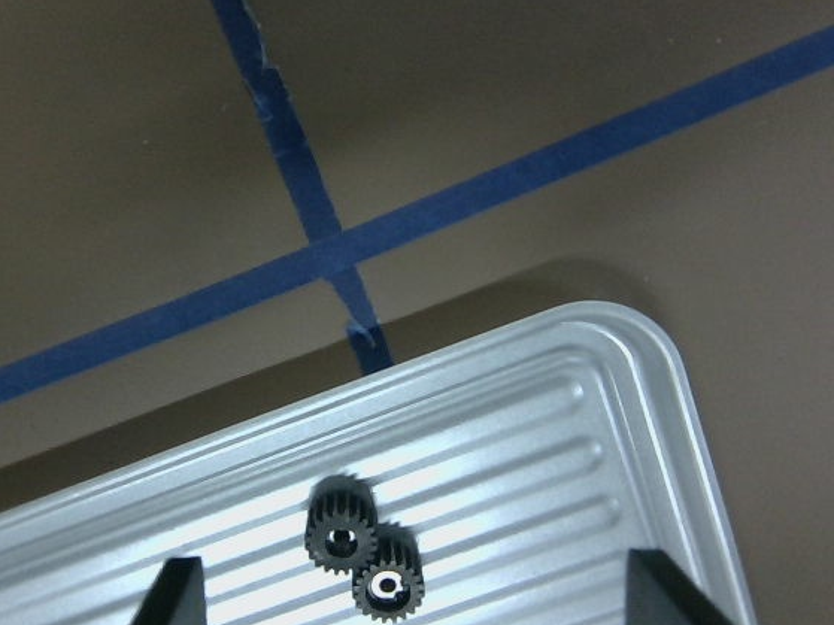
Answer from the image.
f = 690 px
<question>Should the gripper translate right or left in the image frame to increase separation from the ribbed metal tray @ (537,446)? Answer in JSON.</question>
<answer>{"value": "left"}</answer>
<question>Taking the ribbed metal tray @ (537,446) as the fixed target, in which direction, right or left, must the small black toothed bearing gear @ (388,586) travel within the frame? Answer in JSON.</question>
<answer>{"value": "right"}</answer>
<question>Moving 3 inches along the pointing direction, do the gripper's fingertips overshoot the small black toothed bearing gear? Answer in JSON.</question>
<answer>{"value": true}</answer>
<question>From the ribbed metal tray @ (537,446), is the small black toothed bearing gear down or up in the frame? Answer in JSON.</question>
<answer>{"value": "down"}</answer>
